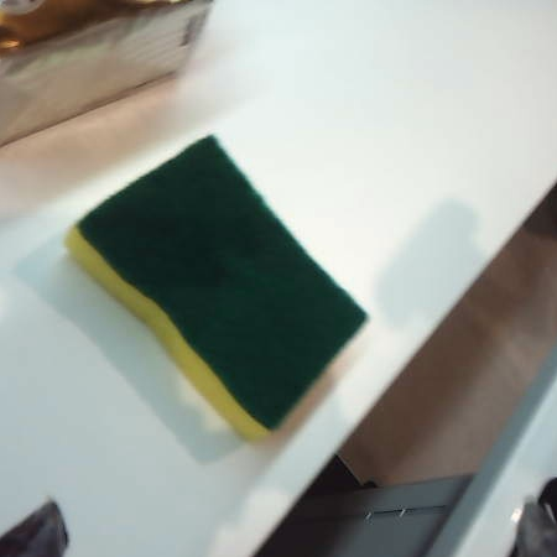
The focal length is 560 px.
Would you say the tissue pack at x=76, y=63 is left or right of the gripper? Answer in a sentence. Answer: To reach the tissue pack at x=76, y=63, the hand has to go left.
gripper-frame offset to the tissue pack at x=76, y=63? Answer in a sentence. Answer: In the tool frame, the offset from the fingertips to the tissue pack at x=76, y=63 is 8.6 centimeters left, 5.6 centimeters up and 14.6 centimeters forward.
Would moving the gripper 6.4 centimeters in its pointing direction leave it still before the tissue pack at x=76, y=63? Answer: Yes
